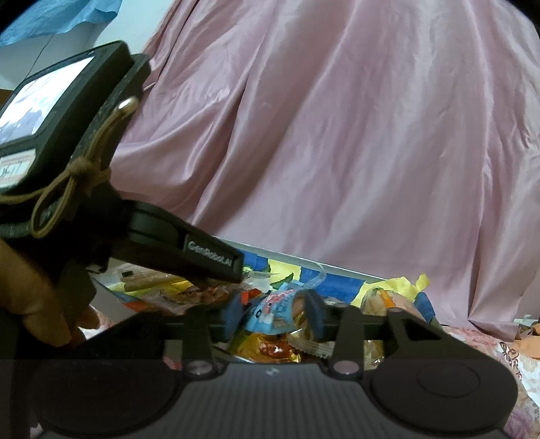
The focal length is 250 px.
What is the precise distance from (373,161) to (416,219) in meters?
0.14

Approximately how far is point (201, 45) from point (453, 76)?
545 millimetres

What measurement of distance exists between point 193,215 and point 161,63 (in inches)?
13.67

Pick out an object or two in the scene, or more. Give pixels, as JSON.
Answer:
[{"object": "blue packet", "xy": [270, 310]}]

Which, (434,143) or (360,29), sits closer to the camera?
(434,143)

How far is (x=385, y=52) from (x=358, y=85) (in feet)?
0.34

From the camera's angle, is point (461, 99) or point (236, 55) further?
point (236, 55)

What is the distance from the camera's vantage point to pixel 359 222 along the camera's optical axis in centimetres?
44.0

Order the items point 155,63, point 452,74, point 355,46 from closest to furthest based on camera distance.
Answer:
point 452,74 < point 155,63 < point 355,46

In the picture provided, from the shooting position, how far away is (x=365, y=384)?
49 mm

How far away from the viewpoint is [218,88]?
1.462 feet

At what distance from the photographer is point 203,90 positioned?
0.45 metres

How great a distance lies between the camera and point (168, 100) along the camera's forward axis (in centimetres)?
44.6

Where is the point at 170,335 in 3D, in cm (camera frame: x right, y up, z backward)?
(-3.6, -3.5, -7.7)

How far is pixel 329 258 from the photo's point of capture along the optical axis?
470 millimetres

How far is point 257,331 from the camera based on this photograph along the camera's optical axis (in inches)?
7.00

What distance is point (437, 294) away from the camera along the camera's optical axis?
451mm

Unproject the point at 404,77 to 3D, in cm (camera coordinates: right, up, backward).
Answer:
(25.2, 30.0, -36.0)
